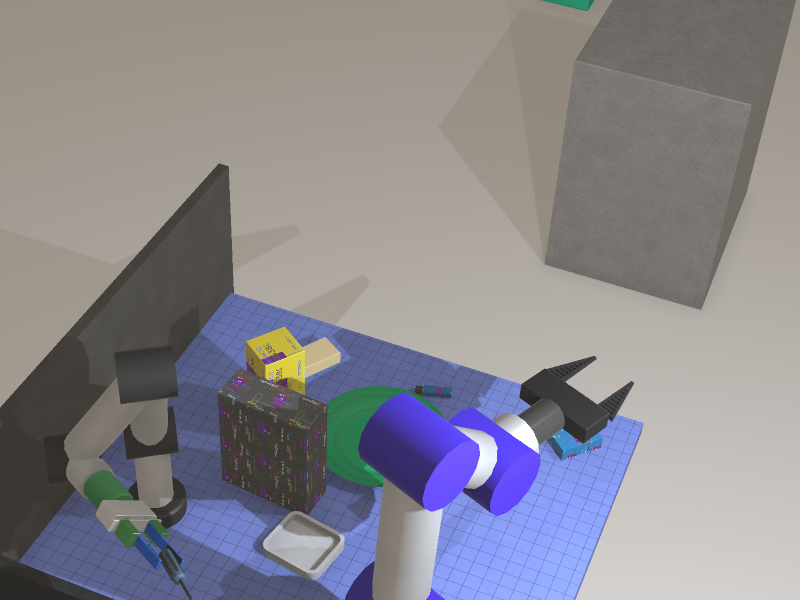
| the battery at pixel (433,391) to the tray at pixel (303,545) straight line (centimeters) | 41 |
| range offset the box at pixel (273,441) behind the screwdriver at pixel (174,569) (centimeters) | 31 |
| range to the tray at pixel (303,545) (centimeters) | 228 |
| the battery at pixel (433,391) distance from viewpoint (centimeters) | 255 |
| line length the box at pixel (273,441) to the screwdriver at pixel (174,569) (centimeters) | 36 |
| proximity winner point (400,365) vs point (408,246) | point (400,365) |
| distance camera to point (425,13) (centimeters) | 507 |
